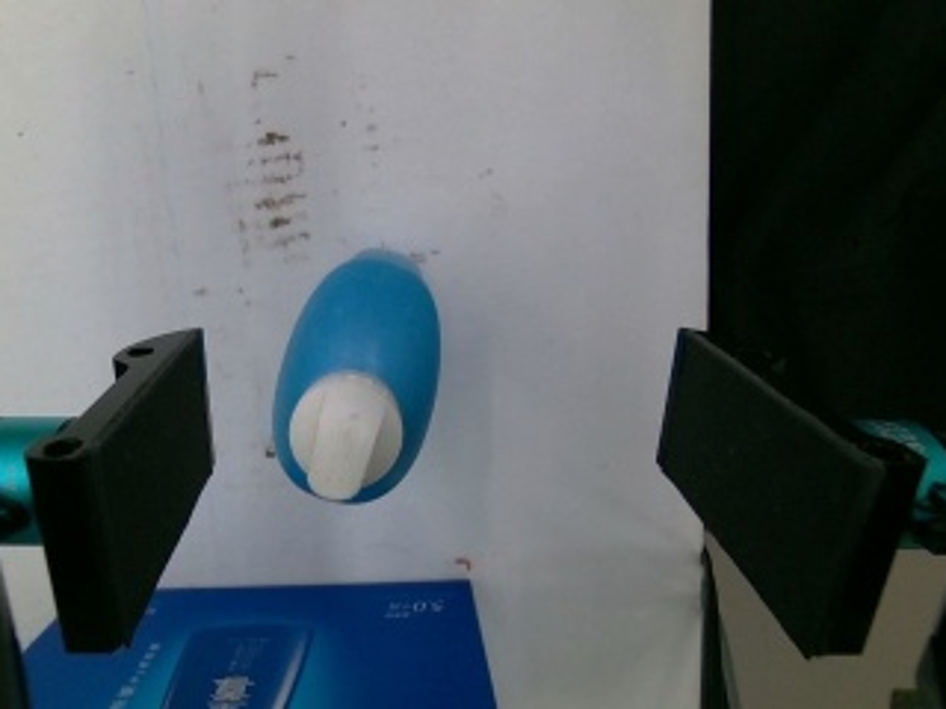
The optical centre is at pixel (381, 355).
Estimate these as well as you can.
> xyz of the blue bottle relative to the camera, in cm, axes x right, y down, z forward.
-0.8, 0.7, 19.0
